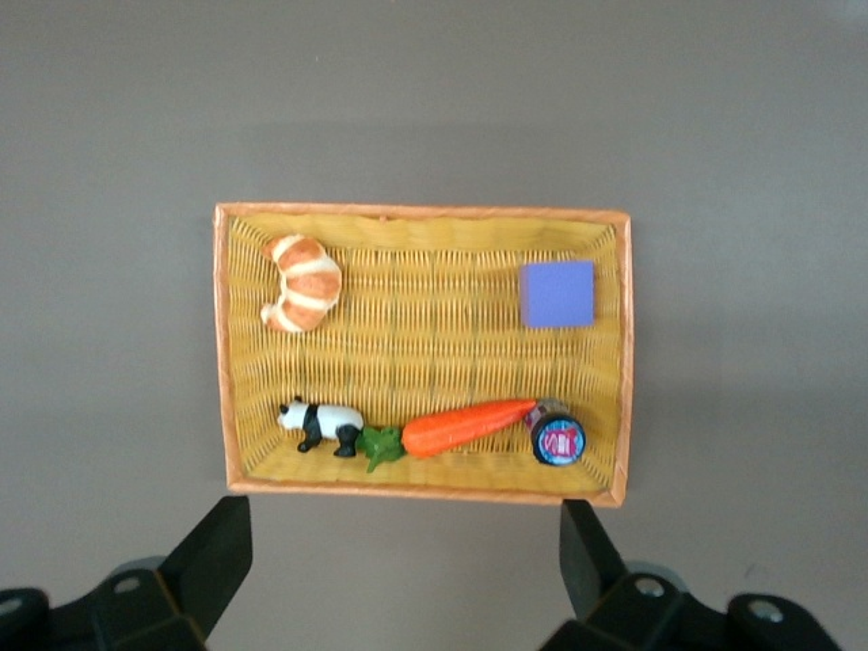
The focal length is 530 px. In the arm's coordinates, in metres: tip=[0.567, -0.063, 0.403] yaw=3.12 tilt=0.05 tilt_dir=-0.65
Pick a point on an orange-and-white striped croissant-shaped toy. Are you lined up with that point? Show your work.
Orange-and-white striped croissant-shaped toy: pixel (308, 271)
Spot straight below the gripper: (443, 366)
Offset right in the picture ≈ -0.128 m
Offset up in the picture ≈ 0.100 m
Picture right, in the arm's axes = (cos(yaw), sin(yaw)) = (cos(3.12), sin(3.12)) = (-1.000, 0.022)
Picture up, in the arm's axes = (-sin(yaw), cos(yaw)) = (-0.022, -1.000)
Move = offset right × picture right + offset up × picture up = -0.128 × (-1.000, 0.022) + 0.100 × (-0.022, -1.000) = (0.126, -0.103) m
Target = tip + move = (0.567, -0.063) + (0.126, -0.103) = (0.693, -0.166) m
Length of the move = √(0.126² + (-0.103)²) = 0.163 m
Lined up (within 0.02 m)? 0.163 ≥ 0.02, so no
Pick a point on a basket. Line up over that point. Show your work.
Basket: pixel (423, 335)
Spot straight below the gripper: (443, 366)
Offset right in the picture ≈ -0.021 m
Offset up in the picture ≈ 0.034 m
Picture right, in the arm's axes = (cos(yaw), sin(yaw)) = (cos(3.12), sin(3.12)) = (-1.000, 0.022)
Picture up, in the arm's axes = (-sin(yaw), cos(yaw)) = (-0.022, -1.000)
Move = offset right × picture right + offset up × picture up = -0.021 × (-1.000, 0.022) + 0.034 × (-0.022, -1.000) = (0.020, -0.034) m
Target = tip + move = (0.567, -0.063) + (0.020, -0.034) = (0.587, -0.097) m
Length of the move = √(0.020² + (-0.034)²) = 0.039 m
Lined up to begin with (within 0.02 m)? 0.039 ≥ 0.02, so no
